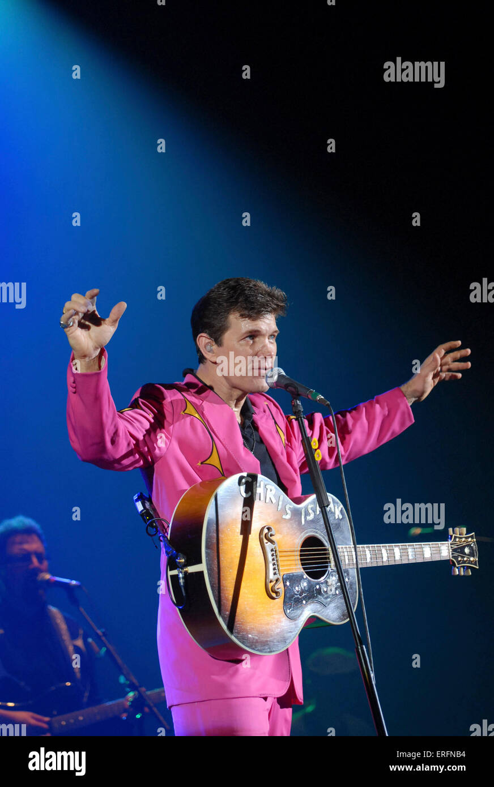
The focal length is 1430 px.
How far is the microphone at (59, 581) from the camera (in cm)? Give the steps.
Opposite edges: (38, 576), (79, 587)
Physical span across the view ≈ 19.9 cm
Span in pixels = √((79 − 38)² + (587 − 576)²) = 42 px
Depth = focal length × physical span ÷ span in pixels = 1430 × 19.9 ÷ 42 = 677.5 cm
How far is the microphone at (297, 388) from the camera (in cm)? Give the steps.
Opposite edges: (265, 376), (329, 401)
Physical span across the view ≈ 21.7 cm
Span in pixels = √((329 − 265)² + (401 − 376)²) = 69 px
Depth = focal length × physical span ÷ span in pixels = 1430 × 21.7 ÷ 69 = 449.7 cm
